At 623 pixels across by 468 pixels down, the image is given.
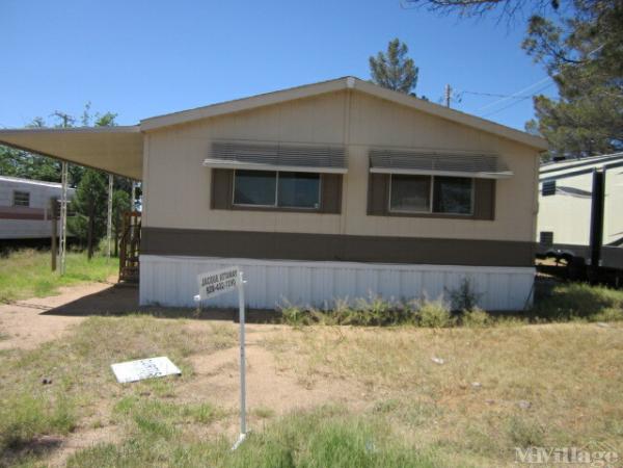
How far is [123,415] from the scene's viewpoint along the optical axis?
4137mm

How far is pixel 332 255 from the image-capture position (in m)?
8.84

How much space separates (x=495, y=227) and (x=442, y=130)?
200cm

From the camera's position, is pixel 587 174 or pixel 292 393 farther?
pixel 587 174

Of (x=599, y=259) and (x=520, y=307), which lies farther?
(x=599, y=259)

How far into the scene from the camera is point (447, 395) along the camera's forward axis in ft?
15.6

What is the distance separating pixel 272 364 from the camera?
5.71 meters

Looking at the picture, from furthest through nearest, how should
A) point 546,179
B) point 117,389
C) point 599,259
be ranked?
1. point 546,179
2. point 599,259
3. point 117,389

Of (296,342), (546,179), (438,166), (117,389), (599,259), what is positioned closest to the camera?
(117,389)

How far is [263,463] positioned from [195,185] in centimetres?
620

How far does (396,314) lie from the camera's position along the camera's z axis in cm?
850

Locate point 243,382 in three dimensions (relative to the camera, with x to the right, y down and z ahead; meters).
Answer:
(-0.53, 1.15, 3.85)

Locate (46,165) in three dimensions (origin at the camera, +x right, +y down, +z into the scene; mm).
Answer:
(-18527, -4750, 34688)

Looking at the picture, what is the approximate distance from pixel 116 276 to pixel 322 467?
35.9 ft

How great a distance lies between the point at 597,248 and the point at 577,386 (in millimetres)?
7460

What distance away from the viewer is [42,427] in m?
3.83

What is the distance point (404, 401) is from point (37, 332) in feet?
17.0

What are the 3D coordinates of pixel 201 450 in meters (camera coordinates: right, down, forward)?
(-0.77, 1.52, 3.49)

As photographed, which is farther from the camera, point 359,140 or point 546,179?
point 546,179

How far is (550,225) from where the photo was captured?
42.6ft

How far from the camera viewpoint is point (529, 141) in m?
8.93

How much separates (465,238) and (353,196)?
218 centimetres

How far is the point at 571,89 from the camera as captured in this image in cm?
939
